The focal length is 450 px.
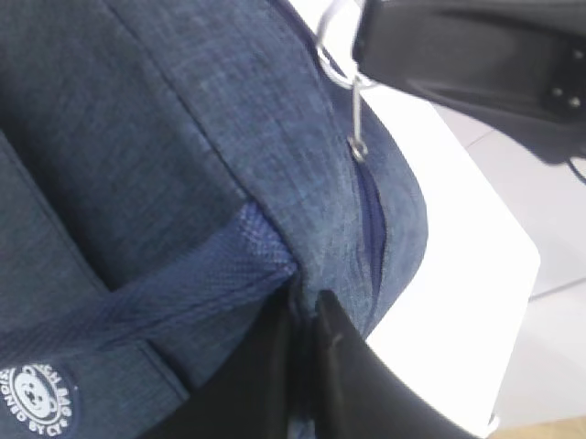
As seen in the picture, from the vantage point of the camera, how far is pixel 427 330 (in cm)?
42.3

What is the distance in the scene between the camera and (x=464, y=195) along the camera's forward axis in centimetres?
60.1

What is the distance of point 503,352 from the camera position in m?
0.48

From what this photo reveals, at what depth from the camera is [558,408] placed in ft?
3.93

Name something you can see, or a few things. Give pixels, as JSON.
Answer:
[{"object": "handle root", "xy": [265, 247]}]

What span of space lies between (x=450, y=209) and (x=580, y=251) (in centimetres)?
52.1

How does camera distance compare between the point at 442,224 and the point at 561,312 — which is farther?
the point at 561,312

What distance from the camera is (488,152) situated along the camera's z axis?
832mm

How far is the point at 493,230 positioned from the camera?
0.60m

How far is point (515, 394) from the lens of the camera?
125.7cm

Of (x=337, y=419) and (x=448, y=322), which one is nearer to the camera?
(x=337, y=419)

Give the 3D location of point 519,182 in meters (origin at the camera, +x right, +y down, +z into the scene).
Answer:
(0.422, -0.041, 0.846)

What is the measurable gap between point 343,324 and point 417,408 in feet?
0.10

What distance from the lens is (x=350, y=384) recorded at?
0.07 metres

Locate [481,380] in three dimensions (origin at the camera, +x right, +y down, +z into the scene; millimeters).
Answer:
(181, 169, 438)

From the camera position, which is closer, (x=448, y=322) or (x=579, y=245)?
(x=448, y=322)

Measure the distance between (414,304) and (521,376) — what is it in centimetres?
98.7
